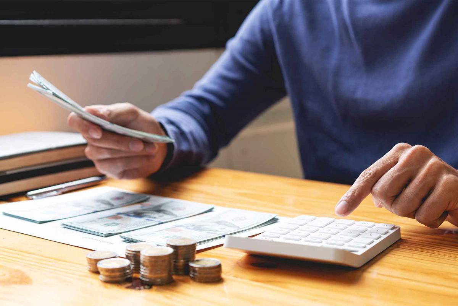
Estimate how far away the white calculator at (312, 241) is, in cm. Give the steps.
Opposite edges: (229, 235), (383, 251)
Physical size ≈ 13.8 cm
Size in pixels = √((383 - 229)² + (251 - 235)²) = 155 px
Focal length ≈ 1150 px
Depth = focal length × physical size / size in pixels = 1150 × 13.8 / 155 = 102.4 cm
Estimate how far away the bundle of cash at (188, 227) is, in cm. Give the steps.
Opposite edges: (120, 236), (275, 215)
Physical size ≈ 15.1 cm
Size in pixels = √((275 - 120)² + (236 - 215)²) = 156 px
Depth = focal length × physical size / size in pixels = 1150 × 15.1 / 156 = 111.3 cm
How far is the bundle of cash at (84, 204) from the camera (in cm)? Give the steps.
Opposite edges: (10, 216), (136, 193)
Physical size ≈ 13.8 cm
Size in pixels = √((136 - 10)² + (216 - 193)²) = 128 px
Depth = focal length × physical size / size in pixels = 1150 × 13.8 / 128 = 124.0 cm
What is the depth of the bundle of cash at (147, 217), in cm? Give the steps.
Opposite edges: (63, 226), (213, 207)
Physical size ≈ 15.3 cm
Size in pixels = √((213 - 63)² + (226 - 207)²) = 151 px
Depth = focal length × physical size / size in pixels = 1150 × 15.3 / 151 = 116.5 cm
